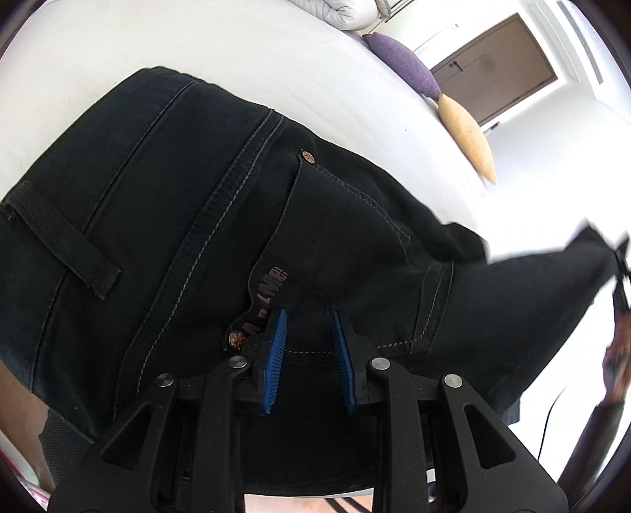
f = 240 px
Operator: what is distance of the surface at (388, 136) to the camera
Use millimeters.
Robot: 334 millimeters.
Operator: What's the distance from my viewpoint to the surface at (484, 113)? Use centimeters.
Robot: 211.4 centimeters.
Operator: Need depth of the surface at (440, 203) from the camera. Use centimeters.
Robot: 36.2 centimeters.
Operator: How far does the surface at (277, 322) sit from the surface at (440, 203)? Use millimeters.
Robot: 364 millimeters.
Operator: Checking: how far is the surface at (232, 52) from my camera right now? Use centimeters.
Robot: 19.8 centimeters.
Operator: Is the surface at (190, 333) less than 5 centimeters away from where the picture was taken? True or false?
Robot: False.
